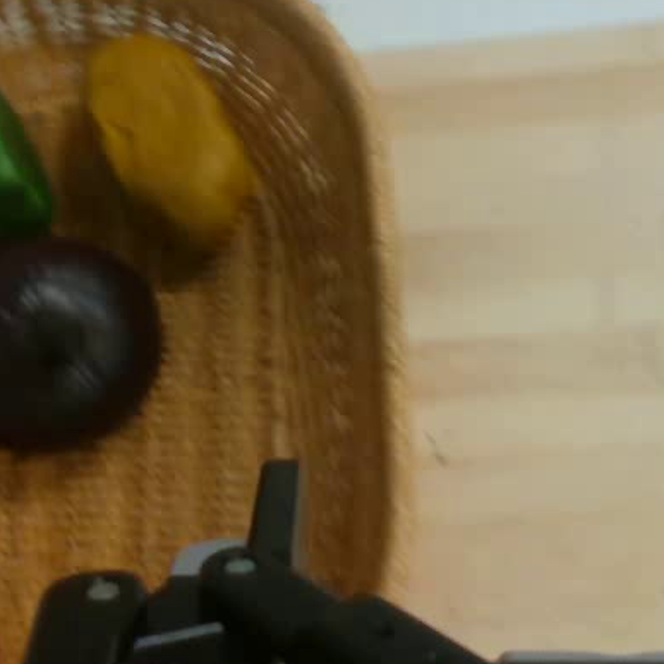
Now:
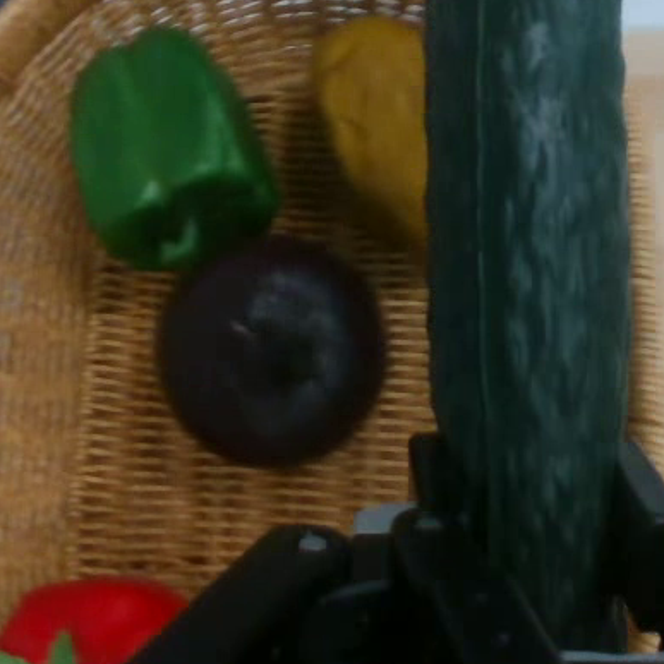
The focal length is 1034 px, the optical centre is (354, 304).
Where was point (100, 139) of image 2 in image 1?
out of view
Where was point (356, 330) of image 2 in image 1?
[126, 318]
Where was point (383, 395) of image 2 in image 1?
[160, 382]
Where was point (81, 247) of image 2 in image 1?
out of view
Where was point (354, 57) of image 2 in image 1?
[119, 71]
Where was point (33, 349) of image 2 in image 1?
out of view
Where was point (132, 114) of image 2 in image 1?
out of view
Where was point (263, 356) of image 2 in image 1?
[34, 343]
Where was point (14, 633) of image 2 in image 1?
out of view
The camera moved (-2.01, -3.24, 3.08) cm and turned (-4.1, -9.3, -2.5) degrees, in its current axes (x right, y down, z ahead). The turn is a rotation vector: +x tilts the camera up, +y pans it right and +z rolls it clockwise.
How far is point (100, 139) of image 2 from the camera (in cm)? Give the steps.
In image 1: out of view, so can't triangulate
Depth ≈ 37.3 cm
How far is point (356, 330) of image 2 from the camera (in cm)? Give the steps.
In image 1: (126, 318)
Lens distortion: small
Without the rotation = (126, 318) rotated by (4.1, 9.3, 2.5) degrees = (298, 238)
Shift in y = 238 - 330 = -92 px
Pixels from centre = 238 - 304 = -66 px
Depth = (focal length * move down - pixels from centre * move ahead) / shift = (1034 * (-3.24) - (-66) * 3.08) / (-92) = (-3350.16 - (-203.28)) / (-92) = -3146.88 / (-92) = 34.2 cm
